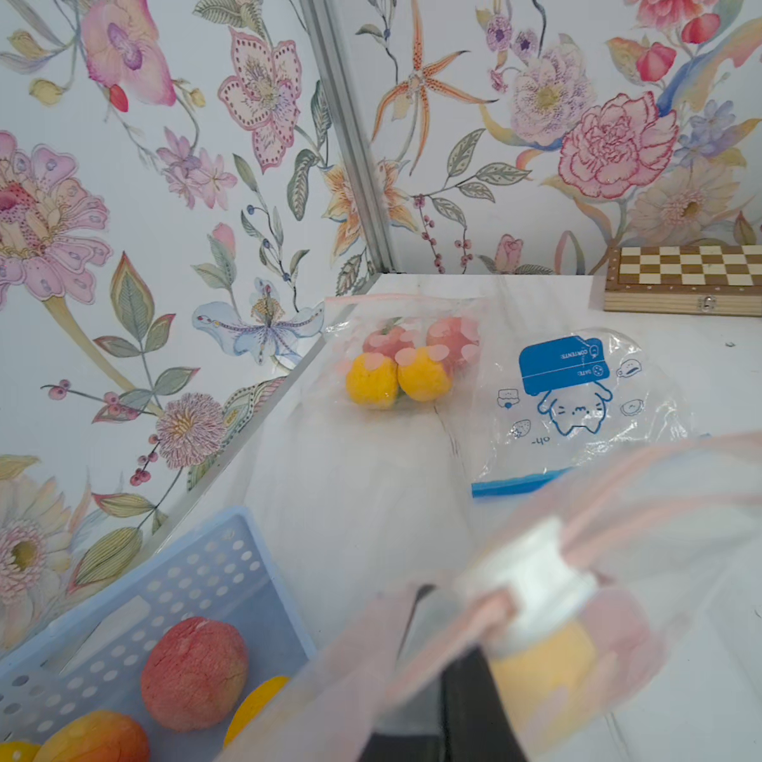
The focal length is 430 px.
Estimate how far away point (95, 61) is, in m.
0.41
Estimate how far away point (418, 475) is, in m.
0.44
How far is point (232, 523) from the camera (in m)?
0.35
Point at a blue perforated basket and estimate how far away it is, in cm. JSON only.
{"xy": [67, 675], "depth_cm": 31.0}
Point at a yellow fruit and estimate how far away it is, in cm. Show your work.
Location: (372, 390)
Endpoints: (371, 352), (371, 407)
Apparent size = 407 − 352 = 55 px
True size ≈ 6.0 cm
Distance from the camera = focal length × true size / apparent size = 430 × 6.0 / 55 = 46.9 cm
